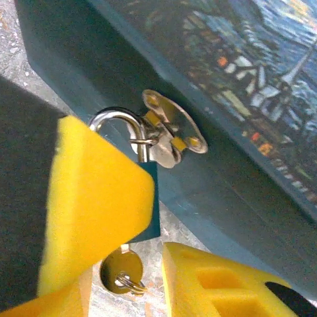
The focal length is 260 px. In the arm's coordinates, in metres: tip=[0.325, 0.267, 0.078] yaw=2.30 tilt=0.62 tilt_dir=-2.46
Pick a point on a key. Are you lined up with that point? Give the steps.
Key: pixel (122, 269)
Going straight down, the gripper lands at: (127, 256)
Error right in the image ~ -0.002 m
Error up in the image ~ -0.002 m
Image right, in the arm's axes = (cos(yaw), sin(yaw)) = (cos(2.30), sin(2.30)) = (-0.666, 0.746)
Image up, in the arm's axes = (-sin(yaw), cos(yaw)) = (-0.746, -0.666)
Move = error right * image right + error up * image up = -0.002 * (-0.666, 0.746) + (-0.002) * (-0.746, -0.666) = (0.003, 0.000) m
Goal = tip + move = (0.325, 0.267) + (0.003, 0.000) = (0.328, 0.267) m
Length of the move = sqrt(0.003**2 + 0.000**2) = 0.003 m
Lined up (within 0.02 m)? 0.003 < 0.02, so yes
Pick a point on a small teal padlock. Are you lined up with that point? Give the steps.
Small teal padlock: pixel (155, 223)
Going straight down, the gripper lands at: (127, 256)
Error right in the image ~ 0.009 m
Error up in the image ~ 0.013 m
Image right, in the arm's axes = (cos(yaw), sin(yaw)) = (cos(2.30), sin(2.30)) = (-0.666, 0.746)
Image up, in the arm's axes = (-sin(yaw), cos(yaw)) = (-0.746, -0.666)
Move = error right * image right + error up * image up = 0.009 * (-0.666, 0.746) + 0.013 * (-0.746, -0.666) = (-0.016, -0.002) m
Goal = tip + move = (0.325, 0.267) + (-0.016, -0.002) = (0.309, 0.265) m
Length of the move = sqrt((-0.016)**2 + (-0.002)**2) = 0.016 m
Lined up (within 0.02 m)? 0.016 < 0.02, so yes
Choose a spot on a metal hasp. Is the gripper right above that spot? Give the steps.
Metal hasp: pixel (170, 135)
Going straight down, the gripper lands at: (127, 256)
Error right in the image ~ 0.015 m
Error up in the image ~ 0.040 m
Image right, in the arm's axes = (cos(yaw), sin(yaw)) = (cos(2.30), sin(2.30)) = (-0.666, 0.746)
Image up, in the arm's axes = (-sin(yaw), cos(yaw)) = (-0.746, -0.666)
Move = error right * image right + error up * image up = 0.015 * (-0.666, 0.746) + 0.040 * (-0.746, -0.666) = (-0.040, -0.015) m
Goal = tip + move = (0.325, 0.267) + (-0.040, -0.015) = (0.285, 0.252) m
Length of the move = sqrt((-0.040)**2 + (-0.015)**2) = 0.043 m
Lined up (within 0.02 m)? 0.043 >= 0.02, so no
